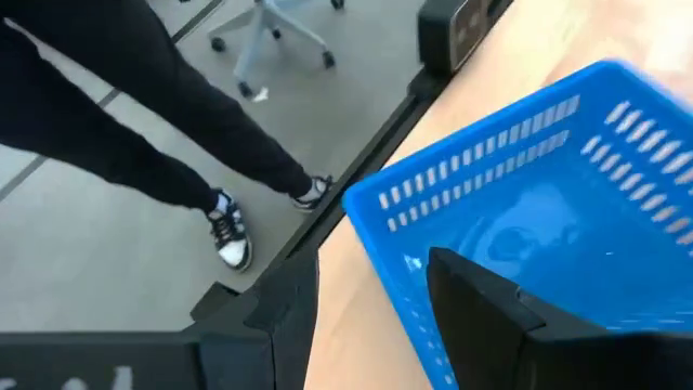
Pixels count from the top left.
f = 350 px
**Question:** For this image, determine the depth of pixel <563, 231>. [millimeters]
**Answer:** 195

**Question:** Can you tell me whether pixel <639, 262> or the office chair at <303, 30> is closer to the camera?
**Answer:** pixel <639, 262>

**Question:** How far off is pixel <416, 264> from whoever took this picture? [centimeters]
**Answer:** 20.5

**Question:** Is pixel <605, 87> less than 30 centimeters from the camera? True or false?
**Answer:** true

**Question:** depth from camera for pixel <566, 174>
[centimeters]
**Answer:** 20.6

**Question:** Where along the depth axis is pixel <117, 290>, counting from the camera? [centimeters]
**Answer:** 122.7

